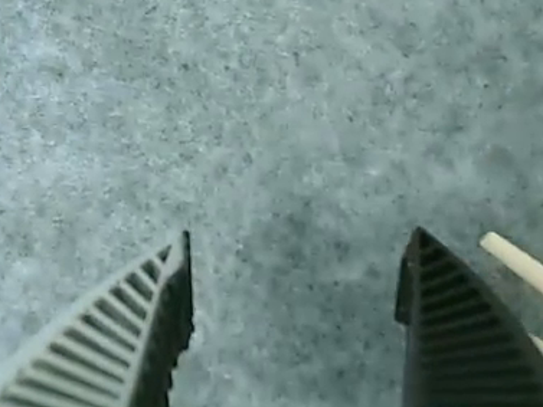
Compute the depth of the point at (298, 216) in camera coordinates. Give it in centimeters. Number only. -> 16
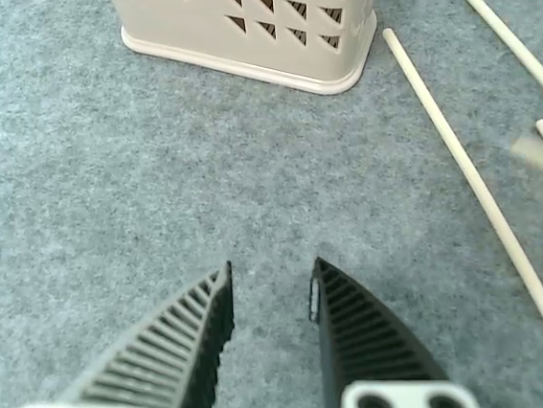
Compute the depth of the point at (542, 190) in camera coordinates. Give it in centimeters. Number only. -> 20
